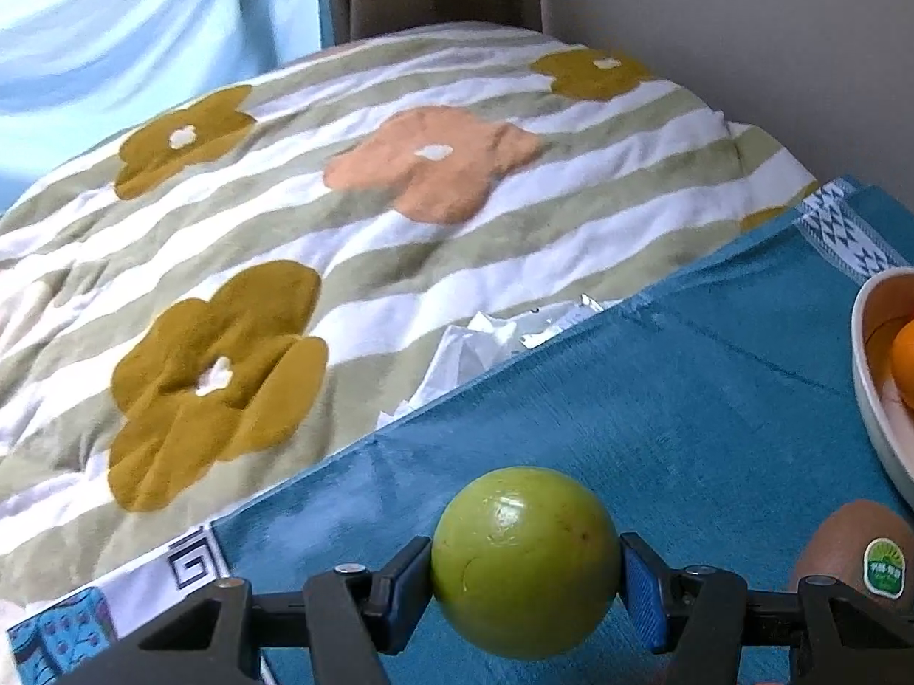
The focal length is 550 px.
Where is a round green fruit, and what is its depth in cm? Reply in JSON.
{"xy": [525, 561], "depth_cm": 12.5}
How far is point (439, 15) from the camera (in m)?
1.072
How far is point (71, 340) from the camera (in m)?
0.504
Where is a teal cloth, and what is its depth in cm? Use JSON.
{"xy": [610, 391], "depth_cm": 25.6}
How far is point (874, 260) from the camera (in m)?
0.334
